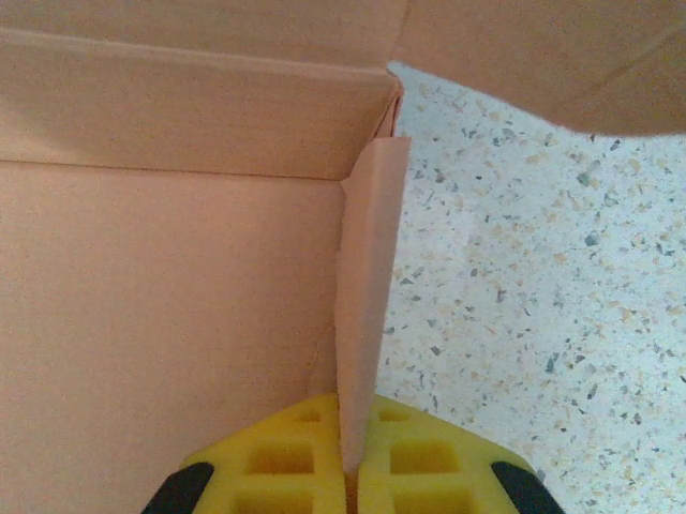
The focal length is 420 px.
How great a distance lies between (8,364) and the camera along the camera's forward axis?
0.089 meters

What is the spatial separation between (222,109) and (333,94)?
19mm

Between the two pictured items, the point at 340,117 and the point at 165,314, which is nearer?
the point at 340,117

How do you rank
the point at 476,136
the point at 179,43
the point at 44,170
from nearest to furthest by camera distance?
the point at 179,43, the point at 44,170, the point at 476,136

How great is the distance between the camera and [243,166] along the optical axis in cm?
8.9

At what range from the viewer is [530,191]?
113mm

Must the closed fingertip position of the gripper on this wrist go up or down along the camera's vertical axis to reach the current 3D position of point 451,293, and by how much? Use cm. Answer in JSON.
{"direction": "up", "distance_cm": 2.6}

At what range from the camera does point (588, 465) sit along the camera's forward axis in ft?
0.393

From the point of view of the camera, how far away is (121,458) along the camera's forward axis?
0.094 m

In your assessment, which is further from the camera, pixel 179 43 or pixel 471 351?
pixel 471 351

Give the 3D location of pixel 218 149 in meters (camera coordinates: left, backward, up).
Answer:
(0.025, -0.082, 0.022)

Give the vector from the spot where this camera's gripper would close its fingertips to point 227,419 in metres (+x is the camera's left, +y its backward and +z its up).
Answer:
(0.029, -0.004, -0.002)

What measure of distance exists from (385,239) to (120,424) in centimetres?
7.5

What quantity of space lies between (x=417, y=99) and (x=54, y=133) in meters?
0.080

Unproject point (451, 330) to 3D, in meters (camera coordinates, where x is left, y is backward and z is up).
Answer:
(-0.028, -0.110, -0.018)

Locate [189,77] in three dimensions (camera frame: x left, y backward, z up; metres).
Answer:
(0.023, -0.062, 0.027)

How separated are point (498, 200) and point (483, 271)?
1.9 cm

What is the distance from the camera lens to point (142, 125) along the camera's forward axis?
7.4 cm

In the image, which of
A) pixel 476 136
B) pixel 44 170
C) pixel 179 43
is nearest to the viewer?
pixel 179 43

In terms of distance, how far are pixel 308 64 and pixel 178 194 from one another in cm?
4.5

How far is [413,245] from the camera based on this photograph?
10.7cm

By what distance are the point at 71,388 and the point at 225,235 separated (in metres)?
0.047

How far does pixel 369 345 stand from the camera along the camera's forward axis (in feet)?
0.207

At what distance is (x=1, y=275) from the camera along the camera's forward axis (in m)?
0.088

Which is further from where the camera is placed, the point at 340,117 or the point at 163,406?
the point at 163,406

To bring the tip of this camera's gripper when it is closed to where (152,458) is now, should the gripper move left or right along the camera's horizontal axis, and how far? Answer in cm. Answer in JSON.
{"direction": "left", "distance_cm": 4.5}

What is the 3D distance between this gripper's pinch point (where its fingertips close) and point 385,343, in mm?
21
